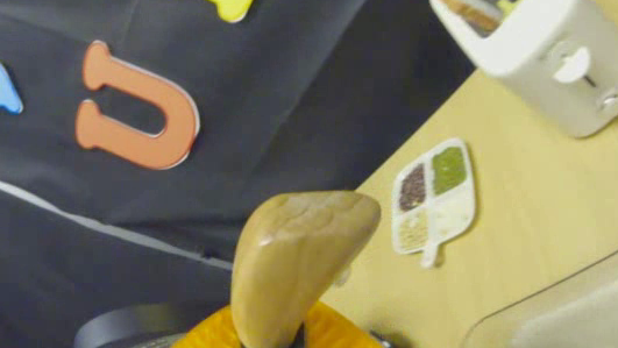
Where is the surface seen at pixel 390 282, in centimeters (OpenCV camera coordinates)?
(13.3, 19.5, 56.6)

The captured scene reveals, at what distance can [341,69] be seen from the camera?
0.634 metres

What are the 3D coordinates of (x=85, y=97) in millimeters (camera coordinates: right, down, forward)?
(-497, -191, 712)

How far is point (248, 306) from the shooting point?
0.097 m

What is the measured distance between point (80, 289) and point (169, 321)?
84.8 centimetres

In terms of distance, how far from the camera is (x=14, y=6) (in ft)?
1.769

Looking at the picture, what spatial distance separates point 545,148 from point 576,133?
0.066m

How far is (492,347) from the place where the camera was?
34.2 centimetres

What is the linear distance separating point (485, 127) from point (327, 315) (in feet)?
1.525

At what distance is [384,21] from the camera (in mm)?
559

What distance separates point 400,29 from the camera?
56.6cm

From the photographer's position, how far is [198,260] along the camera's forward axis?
0.995m

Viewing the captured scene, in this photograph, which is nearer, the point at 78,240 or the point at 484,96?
the point at 484,96

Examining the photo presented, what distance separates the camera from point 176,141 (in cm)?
78.7

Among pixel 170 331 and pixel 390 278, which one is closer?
pixel 170 331

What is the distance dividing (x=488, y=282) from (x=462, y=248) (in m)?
0.073

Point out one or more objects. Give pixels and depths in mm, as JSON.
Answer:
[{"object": "white toaster", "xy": [540, 33], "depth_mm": 243}, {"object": "spoon bowl", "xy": [298, 267], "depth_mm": 91}]

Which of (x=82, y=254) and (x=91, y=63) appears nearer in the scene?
(x=91, y=63)
